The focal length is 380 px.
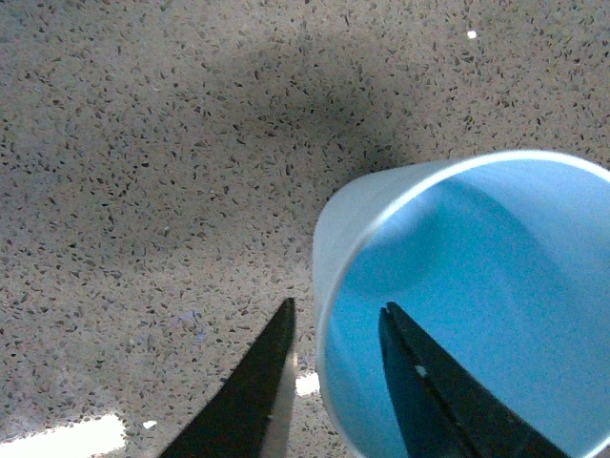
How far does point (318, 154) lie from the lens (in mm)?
153

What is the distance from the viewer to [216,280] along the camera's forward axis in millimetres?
153

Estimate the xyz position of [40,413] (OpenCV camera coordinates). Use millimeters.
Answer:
(-105, 71, 150)

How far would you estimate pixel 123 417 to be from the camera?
0.507ft

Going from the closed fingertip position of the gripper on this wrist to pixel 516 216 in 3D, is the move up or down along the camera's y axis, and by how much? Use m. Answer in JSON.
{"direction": "up", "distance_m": 0.027}

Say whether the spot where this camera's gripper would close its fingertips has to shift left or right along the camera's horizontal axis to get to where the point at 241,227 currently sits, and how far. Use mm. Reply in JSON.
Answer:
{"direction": "left", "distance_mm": 34}

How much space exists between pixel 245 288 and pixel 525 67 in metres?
0.150

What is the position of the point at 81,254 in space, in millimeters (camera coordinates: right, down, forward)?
(-86, 8, 146)

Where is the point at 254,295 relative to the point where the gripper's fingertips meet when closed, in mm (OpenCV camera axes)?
(-29, 4, 54)

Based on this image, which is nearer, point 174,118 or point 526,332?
point 526,332

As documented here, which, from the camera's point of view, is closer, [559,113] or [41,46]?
[41,46]

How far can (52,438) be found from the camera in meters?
0.152

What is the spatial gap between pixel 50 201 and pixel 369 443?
138 millimetres

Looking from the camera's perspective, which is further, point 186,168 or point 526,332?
point 186,168

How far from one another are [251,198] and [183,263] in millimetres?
37

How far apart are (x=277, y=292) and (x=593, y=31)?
0.573ft

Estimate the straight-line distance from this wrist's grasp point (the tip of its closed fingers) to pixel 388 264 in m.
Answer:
0.067

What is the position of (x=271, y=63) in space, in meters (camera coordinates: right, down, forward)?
(-0.013, -0.067, 0.148)

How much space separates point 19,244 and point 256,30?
122 millimetres

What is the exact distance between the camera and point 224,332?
6.14 inches

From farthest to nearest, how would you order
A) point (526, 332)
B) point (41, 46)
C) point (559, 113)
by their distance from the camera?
point (559, 113)
point (41, 46)
point (526, 332)

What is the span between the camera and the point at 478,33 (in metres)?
0.156

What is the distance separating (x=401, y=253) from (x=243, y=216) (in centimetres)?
6.8

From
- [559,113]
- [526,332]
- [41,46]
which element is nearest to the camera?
[526,332]

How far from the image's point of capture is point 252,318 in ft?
0.515

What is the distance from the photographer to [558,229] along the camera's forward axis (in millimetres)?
105

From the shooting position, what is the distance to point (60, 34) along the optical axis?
0.138 metres
